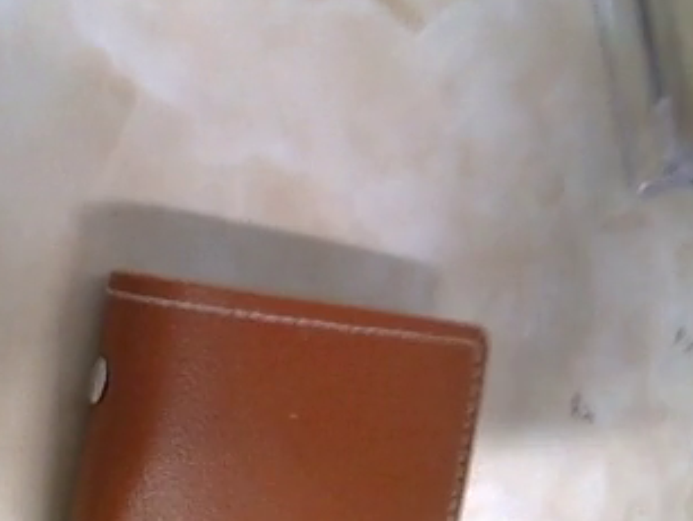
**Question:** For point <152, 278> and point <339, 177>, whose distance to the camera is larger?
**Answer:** point <339, 177>

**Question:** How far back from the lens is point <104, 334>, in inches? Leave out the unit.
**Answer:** 4.7

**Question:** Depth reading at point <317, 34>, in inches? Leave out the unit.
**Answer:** 5.9

